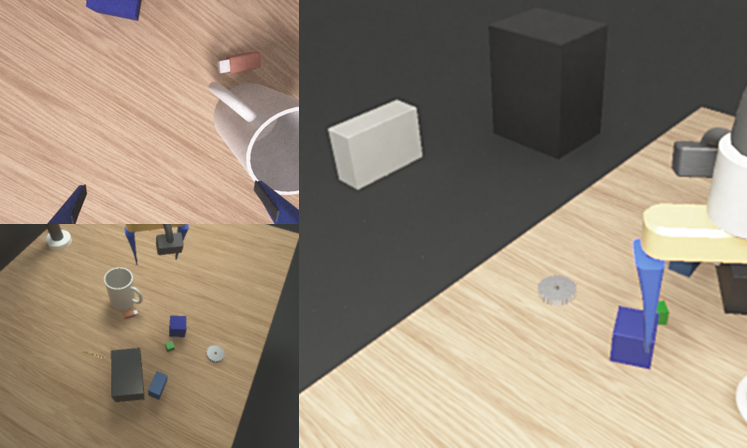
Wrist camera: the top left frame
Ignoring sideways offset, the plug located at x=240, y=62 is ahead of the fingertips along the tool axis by 13.0 cm.
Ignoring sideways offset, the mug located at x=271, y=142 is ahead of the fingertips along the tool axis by 12.3 cm.
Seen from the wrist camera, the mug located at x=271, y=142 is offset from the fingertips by 13.0 cm right.
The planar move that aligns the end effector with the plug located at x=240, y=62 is 8.5 cm right and 5.9 cm up.
